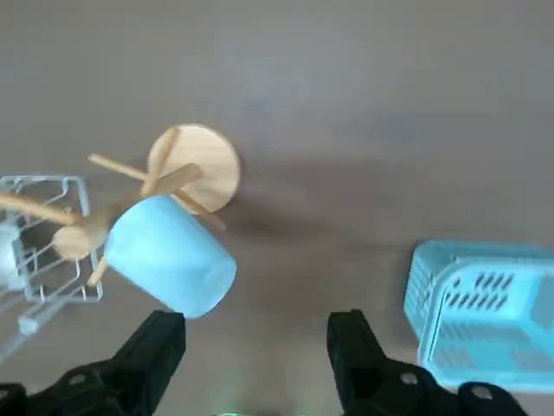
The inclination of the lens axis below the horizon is 74 deg.
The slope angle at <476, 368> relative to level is 89 deg.
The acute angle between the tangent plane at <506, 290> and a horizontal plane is 1 deg.
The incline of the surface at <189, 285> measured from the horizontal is 11 deg.
